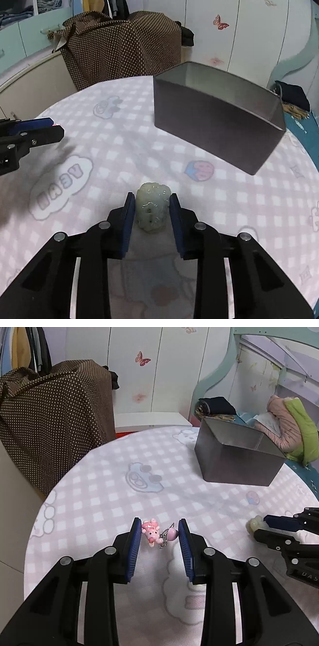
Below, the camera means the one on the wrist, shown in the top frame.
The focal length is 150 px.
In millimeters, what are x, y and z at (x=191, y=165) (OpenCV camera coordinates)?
(34, 6, 158)

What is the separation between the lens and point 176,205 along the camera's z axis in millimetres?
99

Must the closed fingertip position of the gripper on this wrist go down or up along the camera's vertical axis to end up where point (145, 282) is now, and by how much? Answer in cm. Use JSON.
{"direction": "down", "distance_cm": 5.9}

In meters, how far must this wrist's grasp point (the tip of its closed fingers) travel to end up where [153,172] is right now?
0.033

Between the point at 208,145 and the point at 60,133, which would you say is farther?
the point at 208,145

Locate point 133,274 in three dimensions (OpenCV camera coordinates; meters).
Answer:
(-0.019, 0.090, 0.093)

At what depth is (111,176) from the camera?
0.487 ft

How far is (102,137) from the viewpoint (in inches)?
7.24

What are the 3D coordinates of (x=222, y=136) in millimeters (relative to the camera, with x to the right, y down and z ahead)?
(64, -23, 142)

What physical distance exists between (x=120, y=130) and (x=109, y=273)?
0.165m

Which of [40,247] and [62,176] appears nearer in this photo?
[40,247]

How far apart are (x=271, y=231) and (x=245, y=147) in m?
0.092

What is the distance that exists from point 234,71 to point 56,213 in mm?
1386

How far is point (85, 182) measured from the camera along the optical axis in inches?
5.65

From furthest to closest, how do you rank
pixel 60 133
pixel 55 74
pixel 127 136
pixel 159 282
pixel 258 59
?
pixel 258 59 → pixel 55 74 → pixel 127 136 → pixel 60 133 → pixel 159 282

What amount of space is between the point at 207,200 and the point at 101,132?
15.3 cm

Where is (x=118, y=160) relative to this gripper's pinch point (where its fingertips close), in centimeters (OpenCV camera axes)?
(-3.9, -3.5, 3.1)

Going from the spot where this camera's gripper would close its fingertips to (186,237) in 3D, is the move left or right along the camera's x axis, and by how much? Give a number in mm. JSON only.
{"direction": "right", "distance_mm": 20}

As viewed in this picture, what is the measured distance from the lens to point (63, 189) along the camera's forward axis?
0.137 metres

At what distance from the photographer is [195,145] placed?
6.87 inches

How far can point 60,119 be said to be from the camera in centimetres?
21.4

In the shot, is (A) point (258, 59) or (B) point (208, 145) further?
(A) point (258, 59)

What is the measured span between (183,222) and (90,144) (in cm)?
14.9

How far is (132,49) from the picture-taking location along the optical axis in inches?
18.67

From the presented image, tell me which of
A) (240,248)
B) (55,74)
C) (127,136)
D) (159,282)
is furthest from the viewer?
(55,74)

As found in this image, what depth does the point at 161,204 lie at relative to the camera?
0.117 m

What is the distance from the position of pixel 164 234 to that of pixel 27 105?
80.4cm
